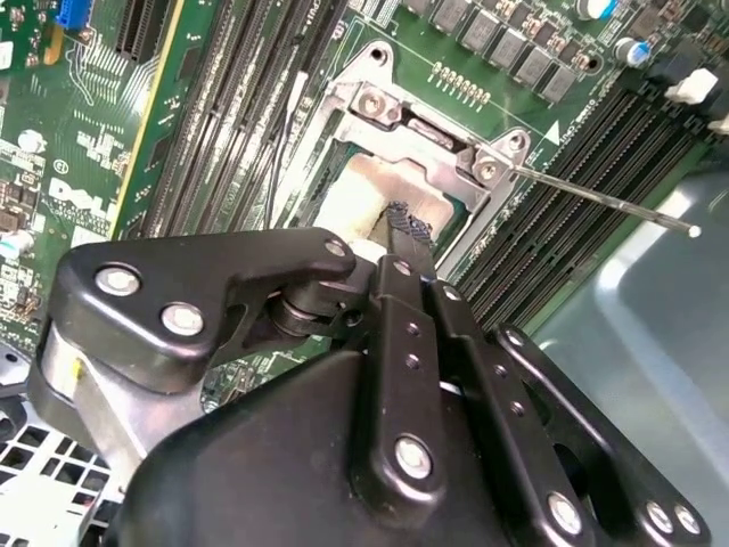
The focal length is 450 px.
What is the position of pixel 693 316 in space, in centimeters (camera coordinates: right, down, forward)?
(10.7, 1.5, 14.4)

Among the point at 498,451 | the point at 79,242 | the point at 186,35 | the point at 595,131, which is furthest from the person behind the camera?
the point at 79,242

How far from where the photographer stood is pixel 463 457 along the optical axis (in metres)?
0.077

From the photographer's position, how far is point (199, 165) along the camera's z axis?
158mm

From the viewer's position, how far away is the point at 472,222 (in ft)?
0.563

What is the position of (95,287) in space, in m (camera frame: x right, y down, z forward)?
(-0.040, 0.002, 0.067)

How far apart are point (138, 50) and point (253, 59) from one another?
3.4 centimetres

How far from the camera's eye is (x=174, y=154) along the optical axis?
156 mm

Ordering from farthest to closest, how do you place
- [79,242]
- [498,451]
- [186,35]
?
1. [79,242]
2. [186,35]
3. [498,451]

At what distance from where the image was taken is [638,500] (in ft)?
0.262

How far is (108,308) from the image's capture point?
65 mm

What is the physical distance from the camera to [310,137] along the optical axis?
15.5 centimetres

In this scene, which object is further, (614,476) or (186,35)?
(186,35)

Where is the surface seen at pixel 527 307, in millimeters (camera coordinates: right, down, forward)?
(71, 15, 194)

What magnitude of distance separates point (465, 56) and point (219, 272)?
0.108 metres

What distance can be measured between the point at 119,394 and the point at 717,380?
0.503ft

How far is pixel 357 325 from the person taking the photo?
0.368 feet

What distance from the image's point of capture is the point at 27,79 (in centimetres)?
14.6

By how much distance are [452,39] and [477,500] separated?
129 mm

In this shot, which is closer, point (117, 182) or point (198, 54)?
point (198, 54)

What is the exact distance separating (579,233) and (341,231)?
0.304 ft

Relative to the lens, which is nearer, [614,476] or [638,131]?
[614,476]

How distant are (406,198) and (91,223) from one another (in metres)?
0.122
